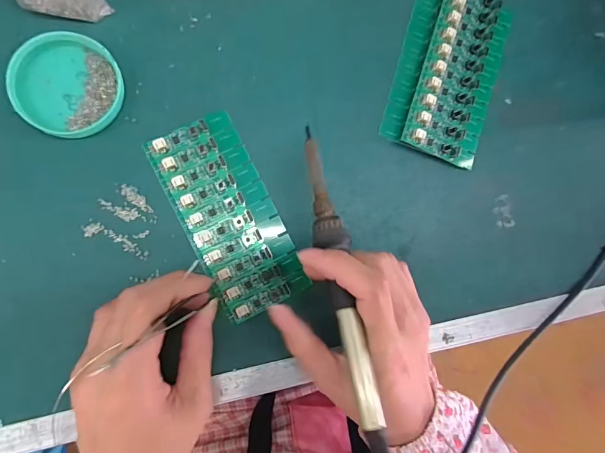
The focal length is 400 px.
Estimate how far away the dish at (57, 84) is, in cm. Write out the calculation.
Edge pixels: (5, 84), (124, 84)
Physical span: about 7.8 cm
Apparent span = 124 - 5 = 119 px
Distance = focal length * physical span / apparent span = 400 * 7.8 / 119 = 26.2 cm
